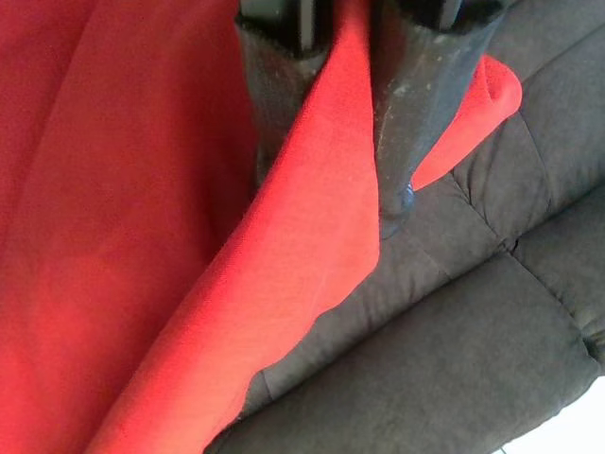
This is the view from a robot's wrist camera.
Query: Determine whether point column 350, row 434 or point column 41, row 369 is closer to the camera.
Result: point column 41, row 369
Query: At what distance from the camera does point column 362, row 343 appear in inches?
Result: 22
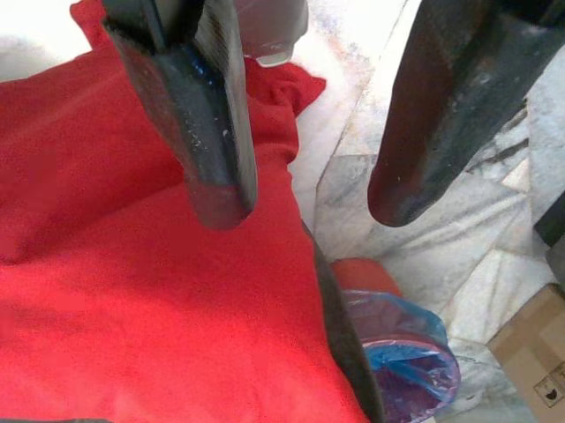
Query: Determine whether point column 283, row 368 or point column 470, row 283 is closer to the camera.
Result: point column 283, row 368
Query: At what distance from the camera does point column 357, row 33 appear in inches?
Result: 22
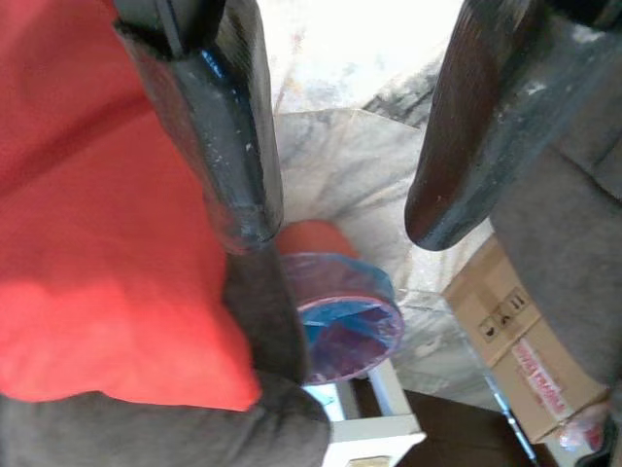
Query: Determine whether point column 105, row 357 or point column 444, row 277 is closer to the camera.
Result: point column 105, row 357
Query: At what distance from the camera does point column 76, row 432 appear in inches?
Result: 10
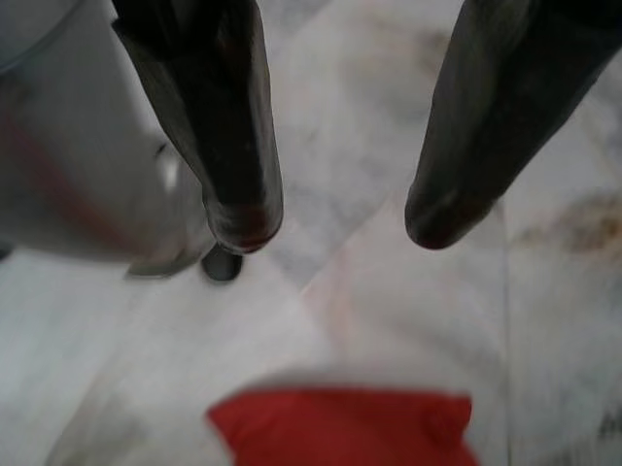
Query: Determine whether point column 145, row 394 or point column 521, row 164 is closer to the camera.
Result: point column 521, row 164
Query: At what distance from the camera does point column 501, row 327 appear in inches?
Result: 26
